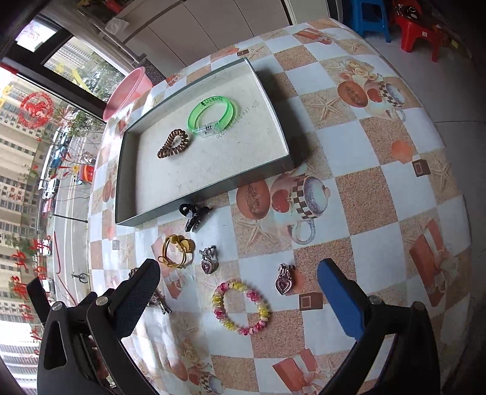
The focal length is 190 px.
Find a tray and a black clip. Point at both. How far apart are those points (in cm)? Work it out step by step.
Tray: at (250, 151), depth ~ 23.0 cm
Black clip: at (191, 211), depth ~ 23.3 cm
Difference in the image plane ~ 10.8 cm
Depth difference = 23.3 - 23.0 = 0.3 cm
Total distance = sqrt(difference in the image plane**2 + depth difference**2) = sqrt(10.8**2 + 0.3**2) = 10.8 cm
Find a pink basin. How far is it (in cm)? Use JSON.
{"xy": [135, 84], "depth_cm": 69.5}
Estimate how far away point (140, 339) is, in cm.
25.0
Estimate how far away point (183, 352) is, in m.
0.213
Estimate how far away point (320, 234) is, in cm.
18.2
